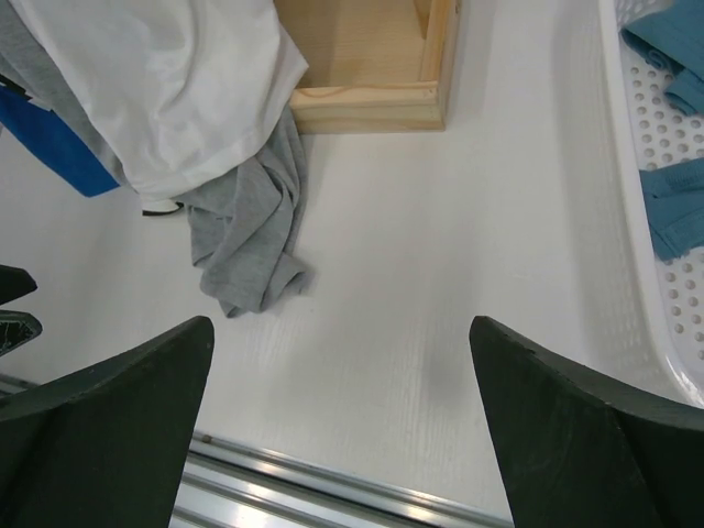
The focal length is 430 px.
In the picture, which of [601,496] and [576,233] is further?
[576,233]

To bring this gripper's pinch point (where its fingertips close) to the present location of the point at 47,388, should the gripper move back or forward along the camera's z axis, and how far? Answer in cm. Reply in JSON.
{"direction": "back", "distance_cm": 6.2}

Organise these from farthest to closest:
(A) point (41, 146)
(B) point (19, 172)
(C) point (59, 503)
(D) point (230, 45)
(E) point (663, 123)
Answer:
(B) point (19, 172) → (A) point (41, 146) → (D) point (230, 45) → (E) point (663, 123) → (C) point (59, 503)

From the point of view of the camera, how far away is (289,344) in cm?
39.0

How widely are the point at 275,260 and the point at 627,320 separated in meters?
0.28

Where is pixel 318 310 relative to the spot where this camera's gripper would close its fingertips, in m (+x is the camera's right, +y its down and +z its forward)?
(-0.026, 0.018, 0.239)

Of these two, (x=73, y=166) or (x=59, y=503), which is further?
(x=73, y=166)

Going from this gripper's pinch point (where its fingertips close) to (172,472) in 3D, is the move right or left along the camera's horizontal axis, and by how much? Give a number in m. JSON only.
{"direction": "left", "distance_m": 0.045}

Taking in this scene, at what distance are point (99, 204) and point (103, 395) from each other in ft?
1.68

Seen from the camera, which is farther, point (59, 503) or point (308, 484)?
point (308, 484)

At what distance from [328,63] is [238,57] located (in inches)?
4.30

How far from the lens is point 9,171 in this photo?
59.3 cm

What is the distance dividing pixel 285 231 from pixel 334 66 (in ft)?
0.59

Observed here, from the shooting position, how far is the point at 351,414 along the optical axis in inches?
14.05

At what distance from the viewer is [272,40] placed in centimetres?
36.1

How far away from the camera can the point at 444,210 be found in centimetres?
36.9

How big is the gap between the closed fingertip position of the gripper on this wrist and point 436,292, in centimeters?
21.9

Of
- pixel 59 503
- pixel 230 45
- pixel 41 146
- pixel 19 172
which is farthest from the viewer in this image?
pixel 19 172

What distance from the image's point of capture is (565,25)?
0.37 m

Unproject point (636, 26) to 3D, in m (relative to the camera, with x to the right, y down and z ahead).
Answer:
(0.217, -0.183, 0.325)

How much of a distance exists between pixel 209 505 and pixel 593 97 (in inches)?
18.87

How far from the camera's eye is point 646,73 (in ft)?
1.10

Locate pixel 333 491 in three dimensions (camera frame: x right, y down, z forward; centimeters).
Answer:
(-1.5, 18.2, 34.8)

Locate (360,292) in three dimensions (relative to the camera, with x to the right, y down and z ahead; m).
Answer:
(0.007, 0.021, 0.378)

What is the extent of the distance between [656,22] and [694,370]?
0.25 meters

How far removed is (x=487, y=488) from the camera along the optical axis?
1.021ft

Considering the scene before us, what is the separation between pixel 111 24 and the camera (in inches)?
13.09
